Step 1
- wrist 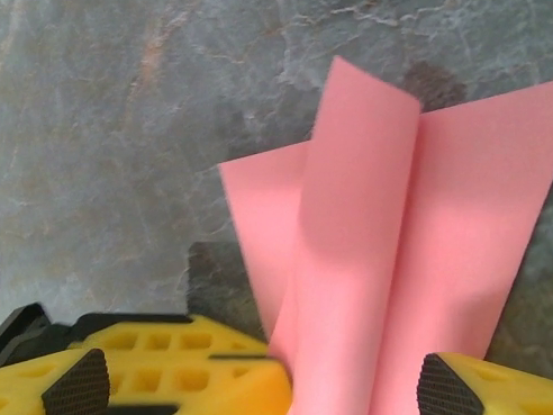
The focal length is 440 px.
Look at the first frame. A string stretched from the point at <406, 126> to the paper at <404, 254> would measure 2.9 cm.
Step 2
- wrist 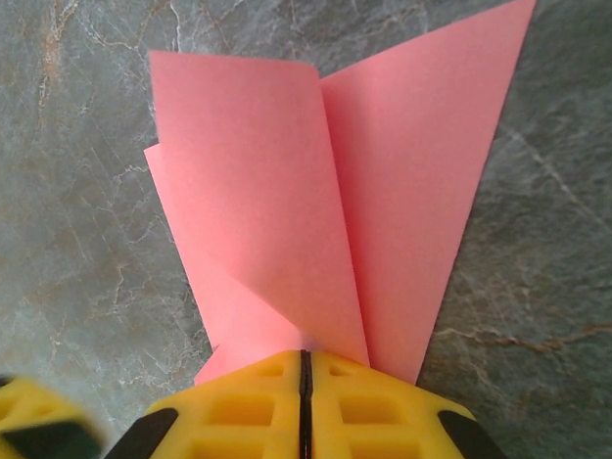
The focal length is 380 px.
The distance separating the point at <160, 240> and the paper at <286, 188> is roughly 5.4 cm.
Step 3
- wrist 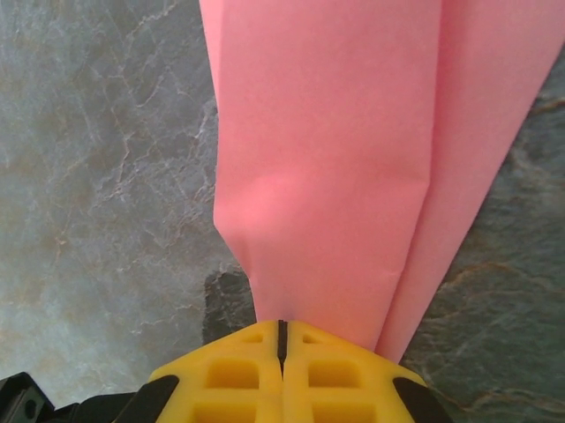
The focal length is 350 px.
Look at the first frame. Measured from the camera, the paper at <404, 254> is 10.1 cm away.
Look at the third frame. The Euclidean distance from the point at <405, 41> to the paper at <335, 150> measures 2.3 cm.
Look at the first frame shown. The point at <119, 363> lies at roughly 12.6 cm from the camera.
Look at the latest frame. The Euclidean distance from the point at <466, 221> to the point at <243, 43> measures 6.0 cm.
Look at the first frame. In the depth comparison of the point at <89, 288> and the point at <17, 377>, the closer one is the point at <17, 377>.
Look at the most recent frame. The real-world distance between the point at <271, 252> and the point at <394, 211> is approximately 3.5 cm.
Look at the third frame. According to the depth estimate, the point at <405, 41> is 5.8 cm from the camera.
